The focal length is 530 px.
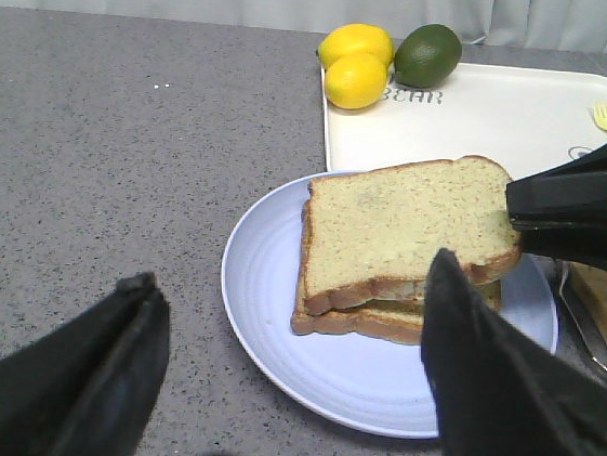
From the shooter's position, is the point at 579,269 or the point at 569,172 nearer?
the point at 569,172

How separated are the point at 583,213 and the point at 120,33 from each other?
1.931 feet

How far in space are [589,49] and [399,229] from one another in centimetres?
59.0

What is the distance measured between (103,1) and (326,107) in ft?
1.181

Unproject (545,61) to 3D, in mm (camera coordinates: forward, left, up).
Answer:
(717, -332, 228)

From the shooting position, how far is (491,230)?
34.5 centimetres

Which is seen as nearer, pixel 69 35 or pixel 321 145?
pixel 321 145

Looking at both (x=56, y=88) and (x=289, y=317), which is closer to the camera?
(x=289, y=317)

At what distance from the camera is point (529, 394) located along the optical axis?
77 mm

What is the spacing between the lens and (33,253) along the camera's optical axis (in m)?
0.390

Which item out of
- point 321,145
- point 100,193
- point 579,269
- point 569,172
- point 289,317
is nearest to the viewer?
point 569,172

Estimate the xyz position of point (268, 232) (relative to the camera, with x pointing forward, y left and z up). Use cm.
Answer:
(40.7, 2.7, -0.3)

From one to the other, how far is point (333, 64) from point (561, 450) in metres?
0.535

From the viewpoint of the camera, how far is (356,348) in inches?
13.97

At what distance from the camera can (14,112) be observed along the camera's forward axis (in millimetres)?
517

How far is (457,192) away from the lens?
1.213 ft

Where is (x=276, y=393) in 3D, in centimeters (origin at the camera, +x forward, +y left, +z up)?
(33.0, 1.6, -10.0)

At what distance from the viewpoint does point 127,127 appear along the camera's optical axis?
516 mm

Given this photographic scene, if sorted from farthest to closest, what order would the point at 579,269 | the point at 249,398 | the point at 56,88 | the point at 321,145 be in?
the point at 56,88 > the point at 321,145 > the point at 579,269 > the point at 249,398

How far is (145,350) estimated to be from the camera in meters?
0.098

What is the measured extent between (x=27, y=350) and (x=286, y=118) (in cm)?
49.1

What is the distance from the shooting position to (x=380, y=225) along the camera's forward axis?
1.176 ft

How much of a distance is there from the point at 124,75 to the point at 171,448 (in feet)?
1.403
